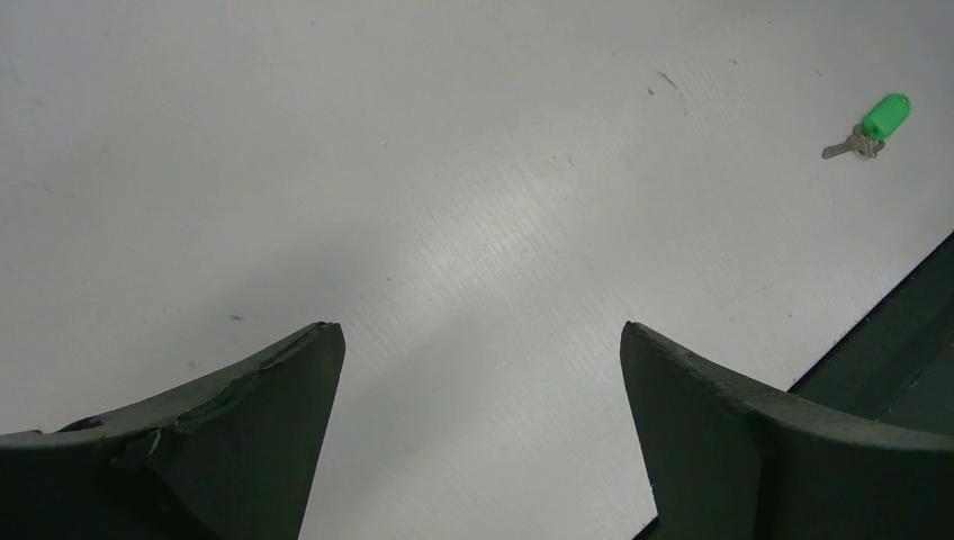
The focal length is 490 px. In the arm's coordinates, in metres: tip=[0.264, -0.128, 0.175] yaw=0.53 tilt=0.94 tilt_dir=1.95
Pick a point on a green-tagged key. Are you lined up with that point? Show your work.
Green-tagged key: pixel (882, 120)
Where the gripper would land if lowered vertically: (431, 315)
Error right in the image ~ 0.340 m
Error up in the image ~ 0.146 m
Image right, in the arm's axes = (cos(yaw), sin(yaw)) = (cos(0.53), sin(0.53)) = (0.863, 0.506)
Image up, in the arm's axes = (-sin(yaw), cos(yaw)) = (-0.506, 0.863)
Move = error right * image right + error up * image up = 0.340 * (0.863, 0.506) + 0.146 * (-0.506, 0.863) = (0.220, 0.298) m
New position = tip + move = (0.264, -0.128) + (0.220, 0.298) = (0.484, 0.170) m
Distance to move = sqrt(0.220**2 + 0.298**2) = 0.370 m
Lined up (within 0.02 m)? 0.370 >= 0.02, so no
